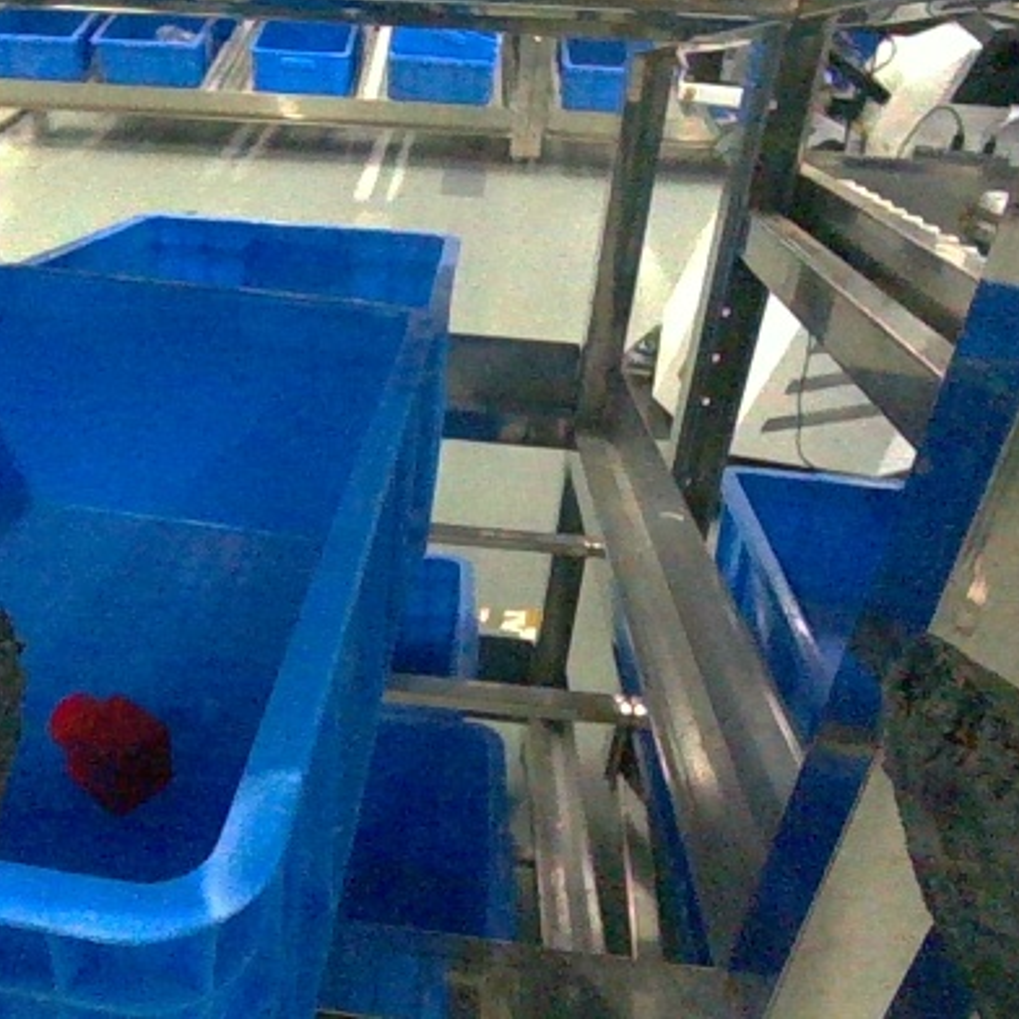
To grasp the red block, what opening width is needed? Answer in centimeters. Answer in JSON. Answer: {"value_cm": 4.2}
From the image, estimate how long the red block really is. Answer in centimeters. Answer in JSON. Answer: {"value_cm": 5.9}
Checking: how far is the red block from my camera right now? Answer in centimeters. Answer in JSON. Answer: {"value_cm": 44.8}
